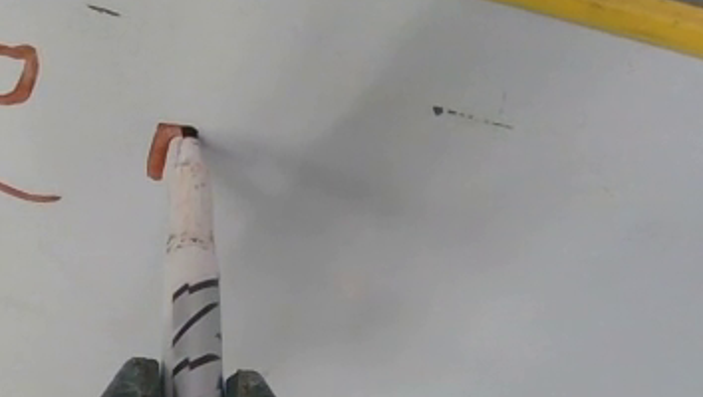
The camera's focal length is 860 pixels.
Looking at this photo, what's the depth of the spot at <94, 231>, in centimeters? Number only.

19.8

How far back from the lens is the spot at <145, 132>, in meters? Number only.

0.173

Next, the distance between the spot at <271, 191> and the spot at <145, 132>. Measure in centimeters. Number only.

3.0

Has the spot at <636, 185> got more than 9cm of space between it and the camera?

Yes

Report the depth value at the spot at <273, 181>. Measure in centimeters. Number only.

18.3

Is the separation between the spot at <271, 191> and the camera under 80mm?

No

